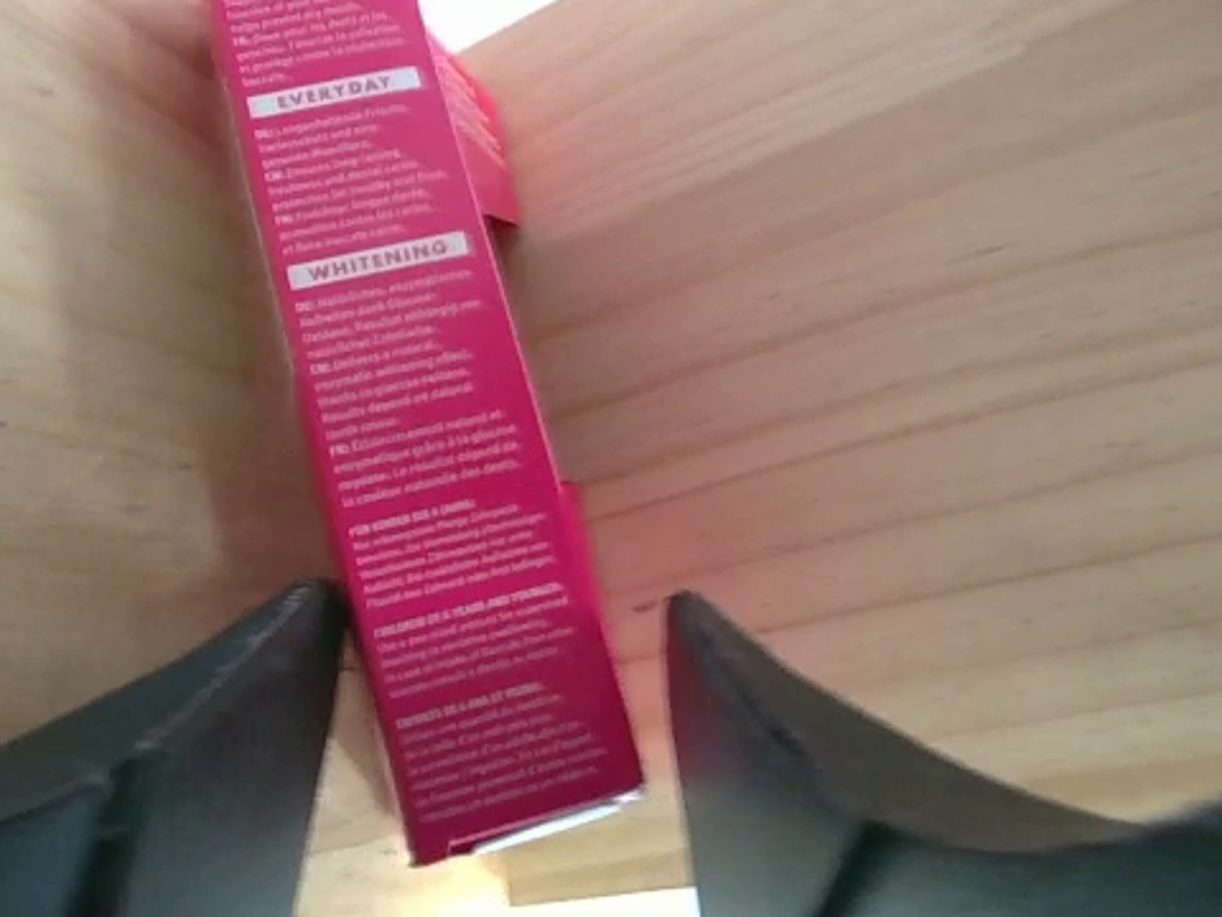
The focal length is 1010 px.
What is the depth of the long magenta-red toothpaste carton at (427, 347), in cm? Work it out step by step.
Actual span ≈ 3.4 cm
Edges: (293, 379), (514, 327)
Span in pixels = √((514 - 293)² + (379 - 327)²) = 227 px
Depth = focal length · actual span / span in pixels = 1010 · 3.4 / 227 = 15.1 cm
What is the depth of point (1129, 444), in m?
0.168
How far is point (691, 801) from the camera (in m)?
0.129
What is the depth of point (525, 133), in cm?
23.5
